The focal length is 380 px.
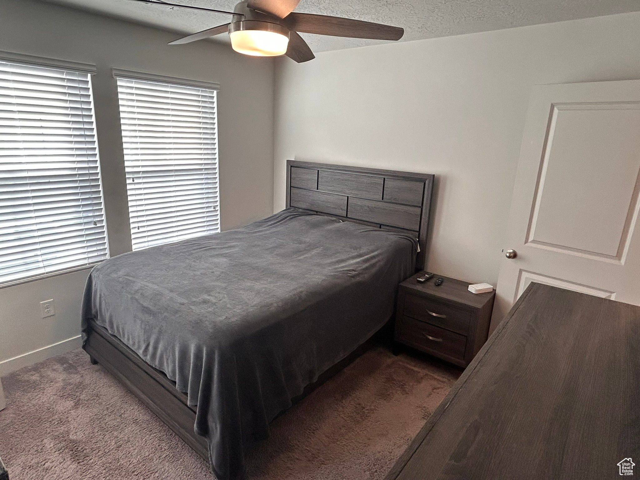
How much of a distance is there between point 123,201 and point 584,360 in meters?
3.07

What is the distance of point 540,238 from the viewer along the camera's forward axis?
246 centimetres

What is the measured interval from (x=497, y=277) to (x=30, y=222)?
3.30 metres

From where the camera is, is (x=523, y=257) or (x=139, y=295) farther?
(x=523, y=257)

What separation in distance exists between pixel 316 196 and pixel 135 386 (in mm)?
2242

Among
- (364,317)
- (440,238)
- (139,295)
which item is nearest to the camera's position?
(139,295)

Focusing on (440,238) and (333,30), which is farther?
(440,238)

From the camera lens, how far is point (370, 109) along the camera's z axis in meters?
3.31

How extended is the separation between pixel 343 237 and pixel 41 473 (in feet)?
7.57

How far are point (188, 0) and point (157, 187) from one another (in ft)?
4.96

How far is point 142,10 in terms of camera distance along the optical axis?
2.48m

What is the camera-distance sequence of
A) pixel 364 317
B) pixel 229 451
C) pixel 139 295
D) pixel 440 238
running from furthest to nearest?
1. pixel 440 238
2. pixel 364 317
3. pixel 139 295
4. pixel 229 451

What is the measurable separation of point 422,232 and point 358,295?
0.98 meters

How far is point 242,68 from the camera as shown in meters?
3.63

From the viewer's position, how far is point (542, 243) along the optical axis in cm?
246

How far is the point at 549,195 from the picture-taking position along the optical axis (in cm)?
238

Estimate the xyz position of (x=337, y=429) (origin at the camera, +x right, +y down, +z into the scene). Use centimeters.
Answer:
(10, 107, 212)

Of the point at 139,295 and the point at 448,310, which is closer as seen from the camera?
the point at 139,295

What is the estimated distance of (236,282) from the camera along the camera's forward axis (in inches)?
87.7

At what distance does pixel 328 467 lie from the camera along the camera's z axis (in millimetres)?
1891

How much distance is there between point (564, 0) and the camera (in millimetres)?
1994

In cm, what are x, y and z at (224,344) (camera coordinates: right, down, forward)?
(-42, 46, 165)

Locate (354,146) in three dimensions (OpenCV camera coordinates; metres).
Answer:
(0.32, -0.87, 3.46)
